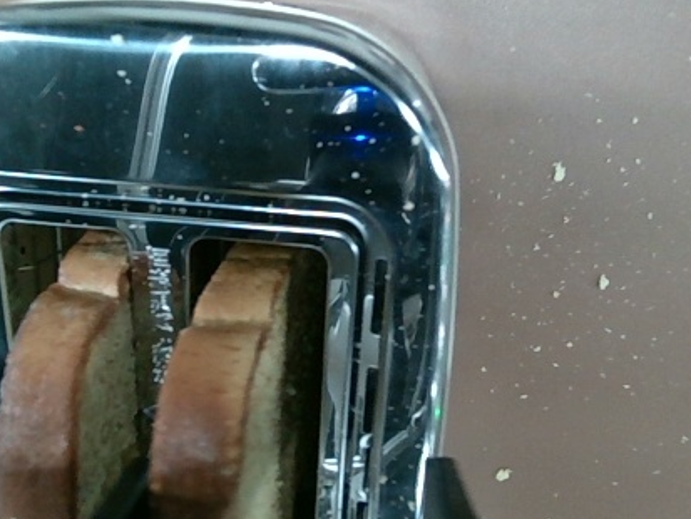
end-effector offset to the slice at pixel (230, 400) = 1 centimeter left, then 3 centimeters up, then 3 centimeters back
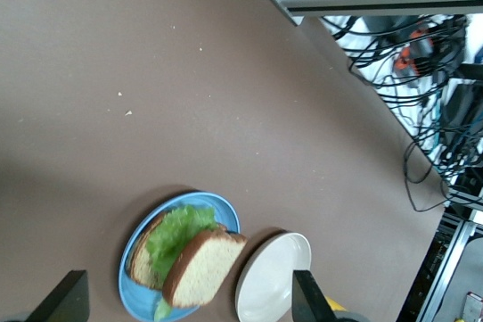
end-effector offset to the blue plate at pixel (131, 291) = 10 centimeters left, then 16 centimeters down, then 29 centimeters forward
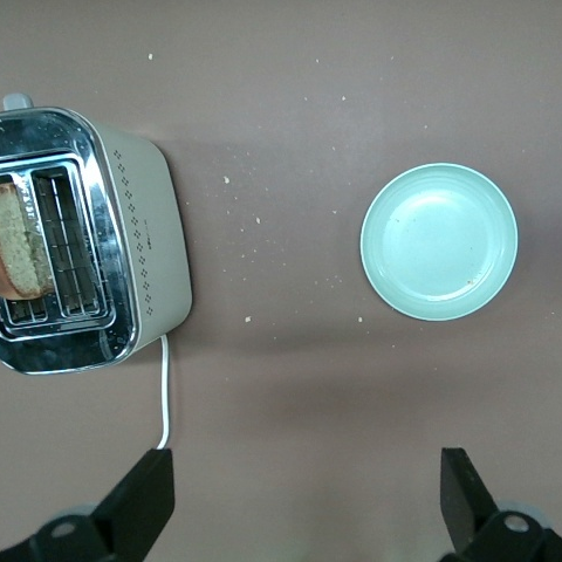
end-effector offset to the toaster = 19 centimeters left, then 9 centimeters up, then 32 centimeters forward
